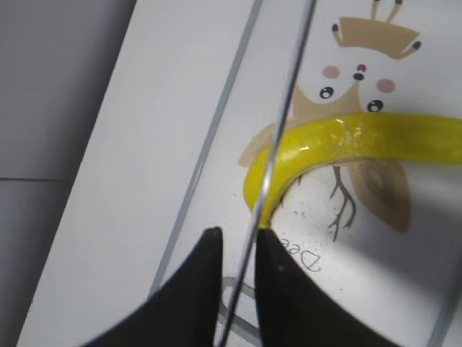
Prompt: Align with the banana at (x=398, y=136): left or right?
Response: The answer is right.

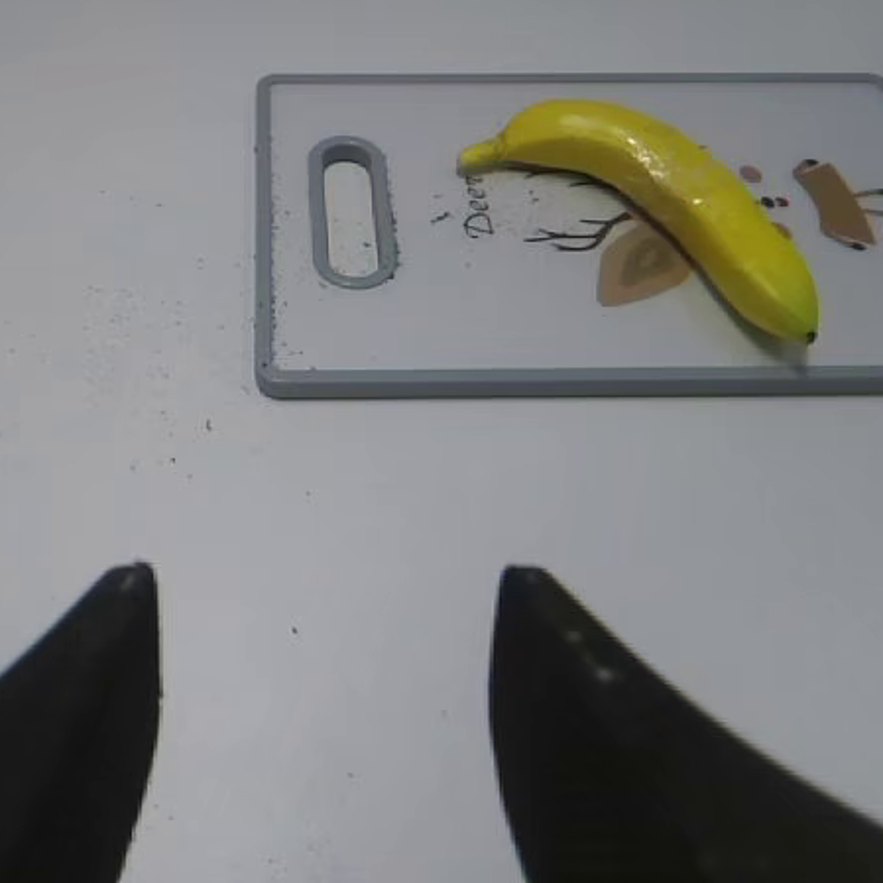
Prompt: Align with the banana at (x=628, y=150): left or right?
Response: The answer is right.

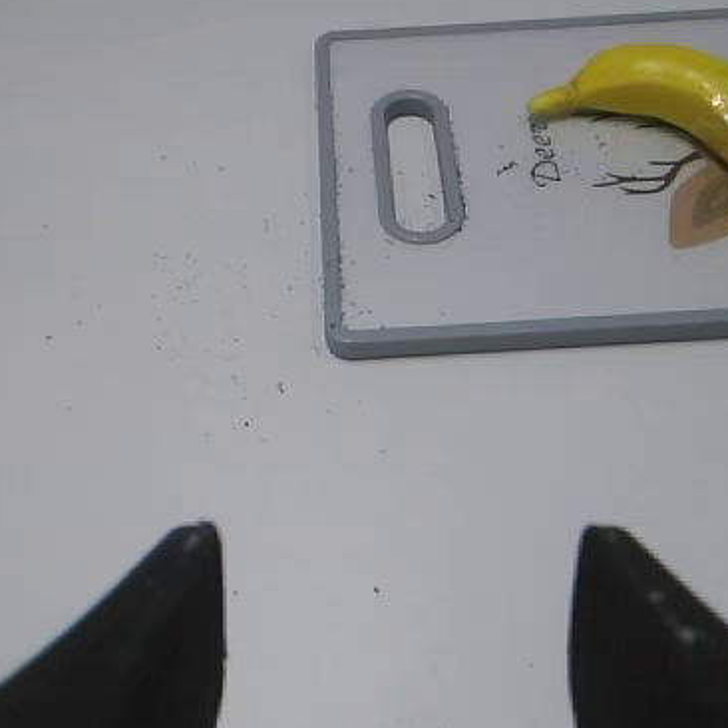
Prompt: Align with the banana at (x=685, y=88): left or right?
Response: The answer is right.

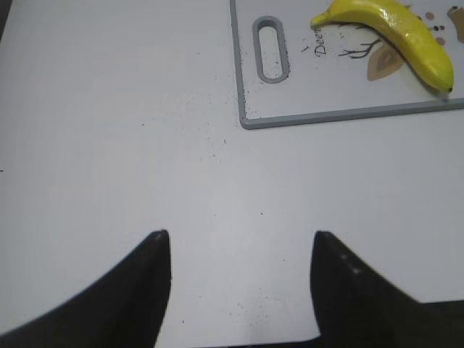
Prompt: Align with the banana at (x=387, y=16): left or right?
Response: The answer is right.

